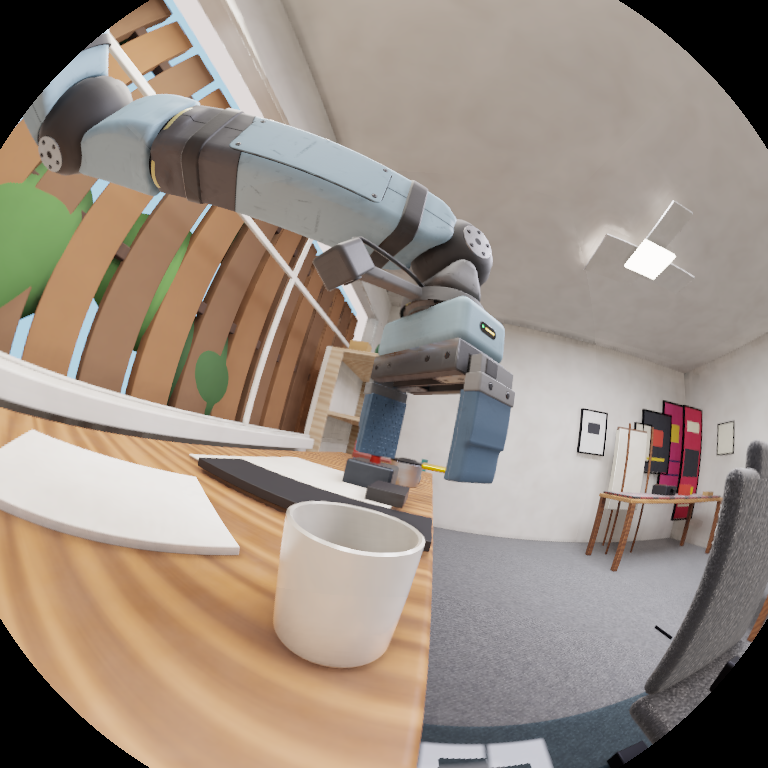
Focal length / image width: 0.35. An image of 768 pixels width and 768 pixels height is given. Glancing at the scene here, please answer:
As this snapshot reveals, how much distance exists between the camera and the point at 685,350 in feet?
6.760

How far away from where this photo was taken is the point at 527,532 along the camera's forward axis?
8.627 feet

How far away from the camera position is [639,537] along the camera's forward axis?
85.83 inches

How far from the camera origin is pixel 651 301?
5.731 feet

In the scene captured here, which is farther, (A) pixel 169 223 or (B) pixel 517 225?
(B) pixel 517 225

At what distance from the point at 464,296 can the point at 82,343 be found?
1.306 metres

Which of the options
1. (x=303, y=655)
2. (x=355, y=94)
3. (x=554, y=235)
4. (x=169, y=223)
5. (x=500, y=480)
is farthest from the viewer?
(x=500, y=480)

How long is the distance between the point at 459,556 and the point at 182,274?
109.77 inches

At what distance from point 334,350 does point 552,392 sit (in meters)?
2.706

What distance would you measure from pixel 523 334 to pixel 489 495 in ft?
6.871

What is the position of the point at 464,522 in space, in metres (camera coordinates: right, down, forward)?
(0.949, 1.633, 2.816)

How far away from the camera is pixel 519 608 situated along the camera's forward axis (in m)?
1.113

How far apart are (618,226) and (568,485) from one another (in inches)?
113.39

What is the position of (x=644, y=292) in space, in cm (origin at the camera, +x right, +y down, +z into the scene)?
(260.5, -91.5, 170.2)

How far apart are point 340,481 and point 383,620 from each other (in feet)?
2.110

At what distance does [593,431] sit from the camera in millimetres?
2699

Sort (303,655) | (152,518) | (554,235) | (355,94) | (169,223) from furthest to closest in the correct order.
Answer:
1. (554,235)
2. (355,94)
3. (169,223)
4. (152,518)
5. (303,655)

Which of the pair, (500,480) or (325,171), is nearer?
(325,171)

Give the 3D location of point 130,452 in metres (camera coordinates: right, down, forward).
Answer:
(-0.458, 0.124, 0.326)

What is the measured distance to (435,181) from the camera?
5.094ft

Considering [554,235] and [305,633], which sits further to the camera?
[554,235]

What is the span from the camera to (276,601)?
12.4 cm

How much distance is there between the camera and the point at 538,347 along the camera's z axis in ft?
10.332
